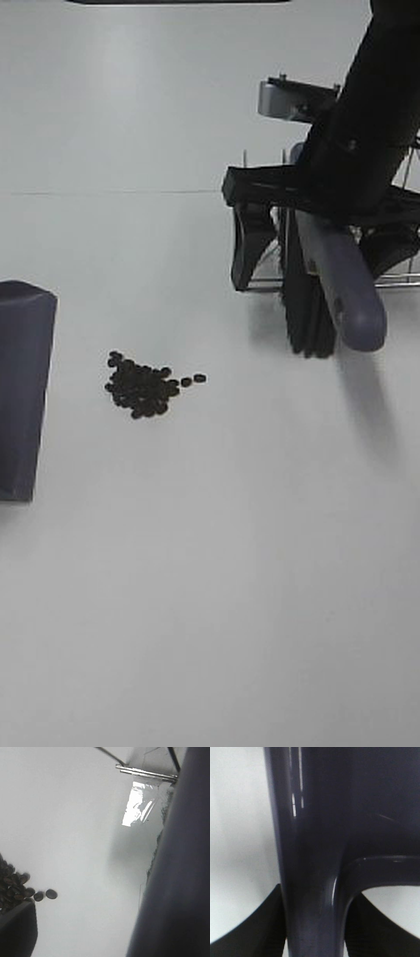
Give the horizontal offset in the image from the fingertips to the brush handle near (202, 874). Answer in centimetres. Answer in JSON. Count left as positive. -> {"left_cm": -2.1}
